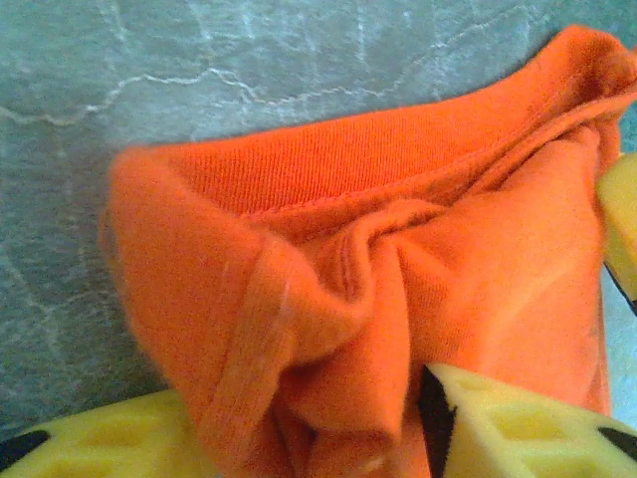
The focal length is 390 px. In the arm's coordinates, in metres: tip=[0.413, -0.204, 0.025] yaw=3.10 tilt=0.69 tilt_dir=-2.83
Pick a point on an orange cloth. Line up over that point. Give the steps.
Orange cloth: at (297, 266)
Where the gripper would land: (318, 384)
Gap right in the picture ≈ -0.013 m
Gap up in the picture ≈ 0.035 m
Picture right, in the arm's axes = (cos(yaw), sin(yaw)) = (cos(3.10), sin(3.10)) = (-0.999, 0.042)
Picture up, in the arm's axes = (-sin(yaw), cos(yaw)) = (-0.042, -0.999)
Move = gap right * picture right + gap up * picture up = -0.013 * (-0.999, 0.042) + 0.035 * (-0.042, -0.999) = (0.012, -0.036) m
Goal = tip + move = (0.413, -0.204) + (0.012, -0.036) = (0.425, -0.240) m
Distance to move = sqrt(0.012^2 + (-0.036)^2) = 0.038 m
Lined up before the move (within 0.02 m)? 0.038 >= 0.02, so no
